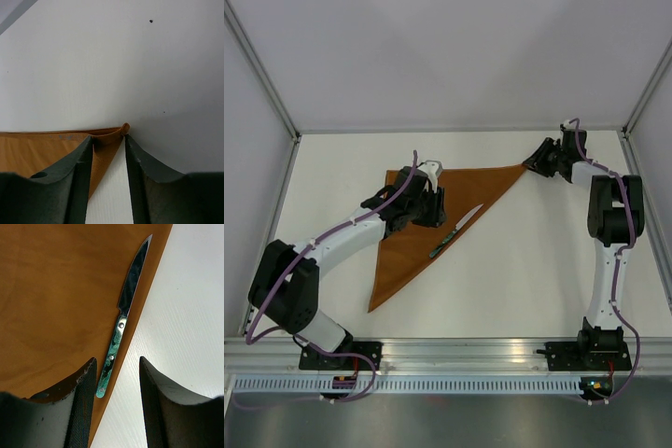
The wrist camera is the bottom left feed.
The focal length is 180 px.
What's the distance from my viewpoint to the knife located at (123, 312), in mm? 250 mm.
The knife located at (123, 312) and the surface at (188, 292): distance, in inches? 4.3 in.
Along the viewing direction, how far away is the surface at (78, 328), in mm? 241 mm.
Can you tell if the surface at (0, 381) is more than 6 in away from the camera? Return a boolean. True
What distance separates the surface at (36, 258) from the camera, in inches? 8.8 in.
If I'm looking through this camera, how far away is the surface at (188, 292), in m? 0.274 m.
